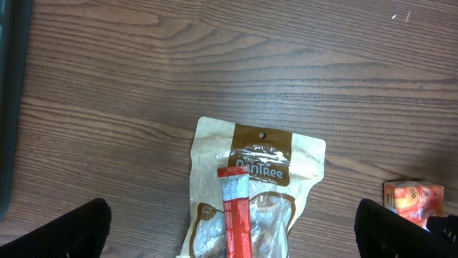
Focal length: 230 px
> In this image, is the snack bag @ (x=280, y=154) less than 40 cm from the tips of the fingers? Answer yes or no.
yes
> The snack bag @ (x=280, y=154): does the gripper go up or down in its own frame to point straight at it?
down
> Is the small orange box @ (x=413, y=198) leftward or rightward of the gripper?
right
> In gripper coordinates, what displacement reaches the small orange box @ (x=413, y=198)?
right 21.1 cm, down 11.4 cm, forward 13.2 cm
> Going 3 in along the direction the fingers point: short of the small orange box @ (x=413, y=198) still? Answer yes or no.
yes
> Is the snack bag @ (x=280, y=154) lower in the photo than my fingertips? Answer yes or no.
no
